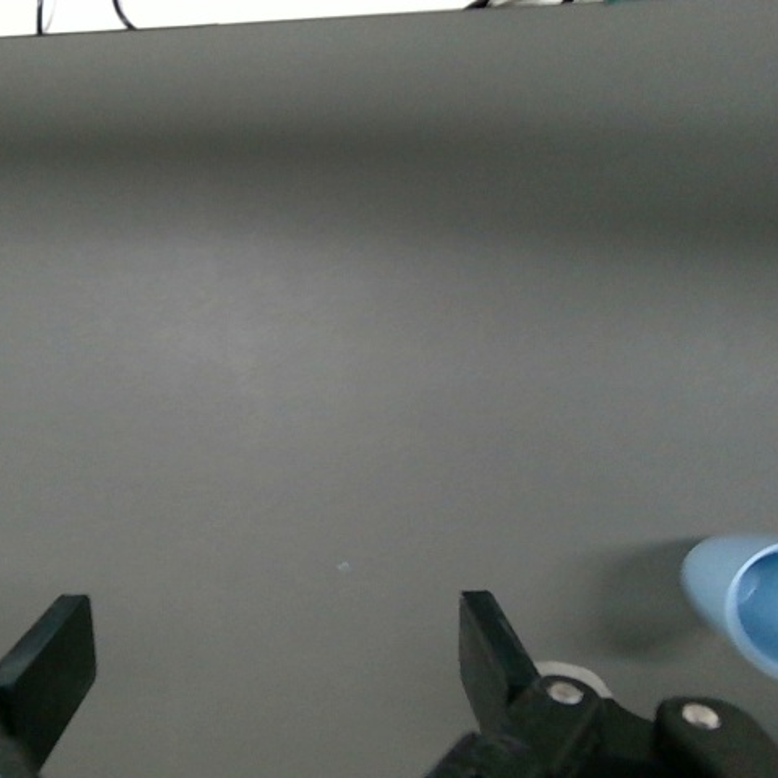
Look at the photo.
the light-blue cup at (760, 587) forward distance from tips along the gripper's pointing direction (cm): 27.1
L/R of the light-blue cup at (760, 587) w.r.t. gripper: right
